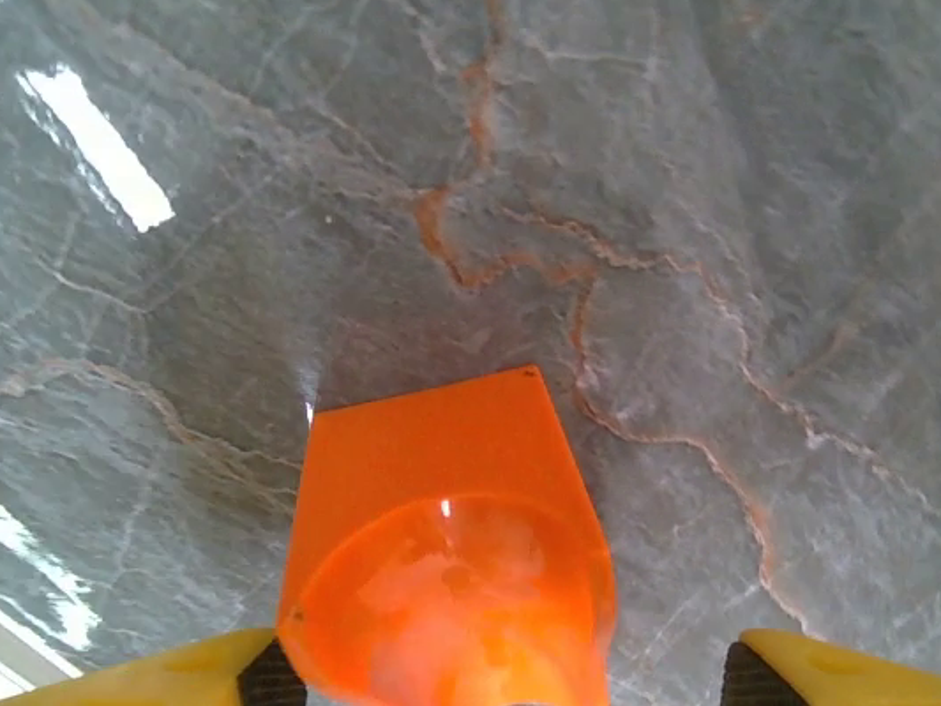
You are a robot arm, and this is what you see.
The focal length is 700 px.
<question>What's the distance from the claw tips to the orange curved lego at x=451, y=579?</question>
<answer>1.9 centimetres</answer>
